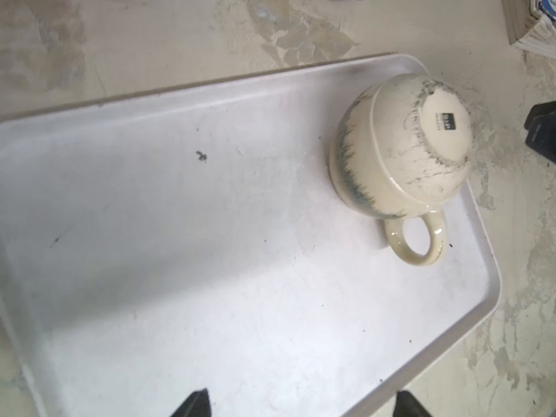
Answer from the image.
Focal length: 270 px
For the white tray at (x=178, y=274) to get to the mug, it must be dragged across the image to the right.
In image terms, the vertical direction the white tray at (x=178, y=274) must move to reach the mug is up.
